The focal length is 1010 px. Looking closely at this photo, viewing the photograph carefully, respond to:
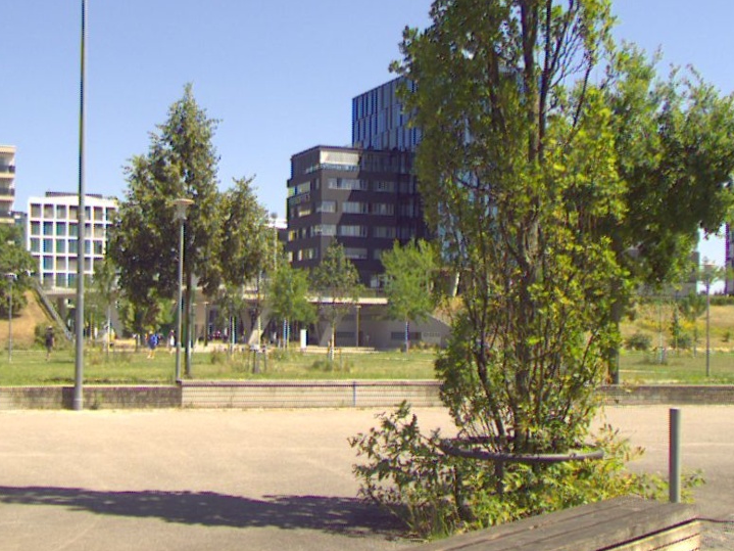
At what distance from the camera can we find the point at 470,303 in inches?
306

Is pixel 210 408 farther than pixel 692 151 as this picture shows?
No

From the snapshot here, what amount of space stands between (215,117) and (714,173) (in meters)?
13.0

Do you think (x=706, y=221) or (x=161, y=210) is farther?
(x=161, y=210)

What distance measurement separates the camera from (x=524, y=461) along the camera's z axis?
25.2 feet

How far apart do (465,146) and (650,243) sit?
18.2 meters

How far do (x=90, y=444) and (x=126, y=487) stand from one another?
2.94 m

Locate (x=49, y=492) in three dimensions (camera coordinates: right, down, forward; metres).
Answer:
(-2.79, 1.83, 8.54)

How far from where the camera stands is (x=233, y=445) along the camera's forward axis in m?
12.0

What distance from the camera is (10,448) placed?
36.5 feet

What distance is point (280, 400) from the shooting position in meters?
16.7

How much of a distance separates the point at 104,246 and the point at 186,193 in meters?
2.83

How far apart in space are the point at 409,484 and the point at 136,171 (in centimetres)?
2127

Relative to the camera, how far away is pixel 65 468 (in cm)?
982

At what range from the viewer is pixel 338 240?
4781 centimetres

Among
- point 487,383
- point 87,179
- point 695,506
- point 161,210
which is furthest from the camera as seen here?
point 161,210

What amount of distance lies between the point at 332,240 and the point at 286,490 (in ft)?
128

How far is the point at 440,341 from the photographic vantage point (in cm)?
823

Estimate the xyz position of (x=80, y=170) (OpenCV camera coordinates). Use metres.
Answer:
(-4.49, -1.60, 15.45)

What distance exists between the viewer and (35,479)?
9.17 metres

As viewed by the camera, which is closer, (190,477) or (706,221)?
(190,477)

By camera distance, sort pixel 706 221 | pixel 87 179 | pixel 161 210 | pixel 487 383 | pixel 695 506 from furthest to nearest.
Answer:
1. pixel 161 210
2. pixel 706 221
3. pixel 87 179
4. pixel 695 506
5. pixel 487 383

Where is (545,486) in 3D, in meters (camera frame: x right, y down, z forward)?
(1.24, 1.45, 7.48)
